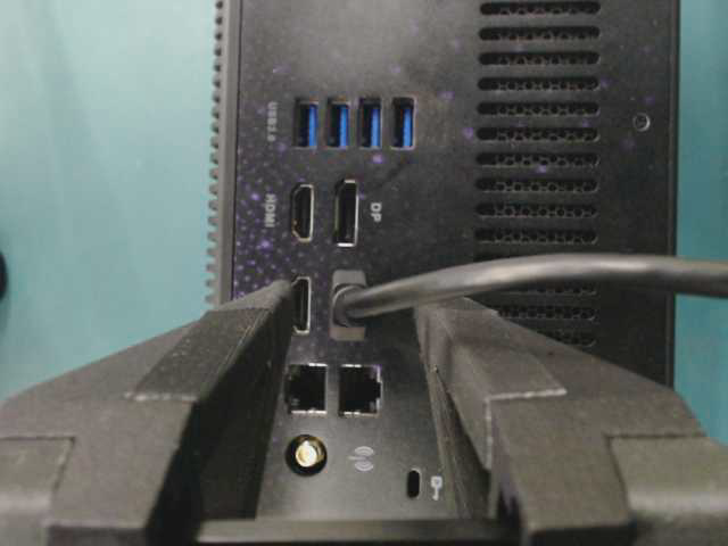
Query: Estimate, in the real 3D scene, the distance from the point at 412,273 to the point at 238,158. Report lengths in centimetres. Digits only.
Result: 5.8
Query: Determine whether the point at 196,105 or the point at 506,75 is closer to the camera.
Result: point at 506,75
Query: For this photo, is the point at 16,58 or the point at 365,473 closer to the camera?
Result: point at 365,473
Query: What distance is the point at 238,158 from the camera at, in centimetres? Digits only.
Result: 20.4
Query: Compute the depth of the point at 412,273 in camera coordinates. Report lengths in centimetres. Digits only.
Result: 19.7
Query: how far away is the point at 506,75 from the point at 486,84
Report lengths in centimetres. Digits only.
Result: 0.6
